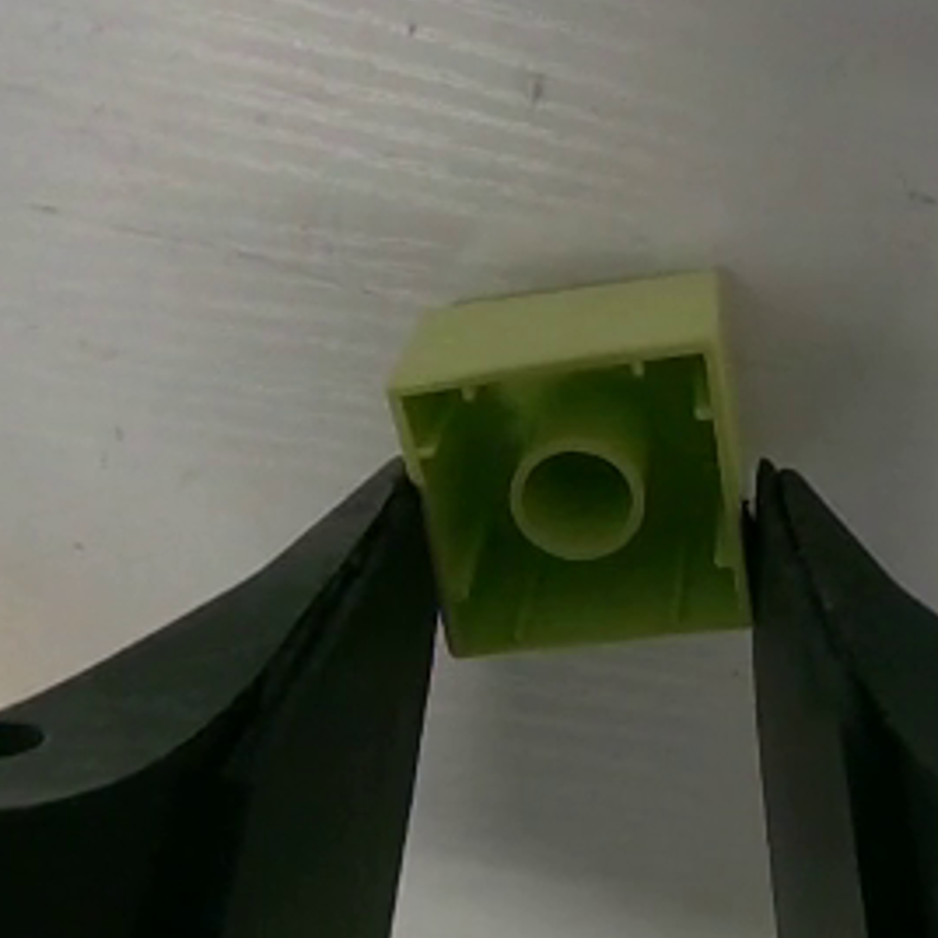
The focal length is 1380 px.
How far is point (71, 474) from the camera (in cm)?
16.3
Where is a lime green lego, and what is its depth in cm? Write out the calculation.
Location: (565, 414)
Edge pixels: (549, 294), (589, 641)
Size in the image = √((589 − 549)² + (641 − 294)²) = 349 px
Physical size ≈ 3.6 cm
Depth = focal length × physical size / size in the image = 1380 × 3.6 / 349 = 14.2 cm
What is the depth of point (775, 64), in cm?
13.8
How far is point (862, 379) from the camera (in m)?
0.150
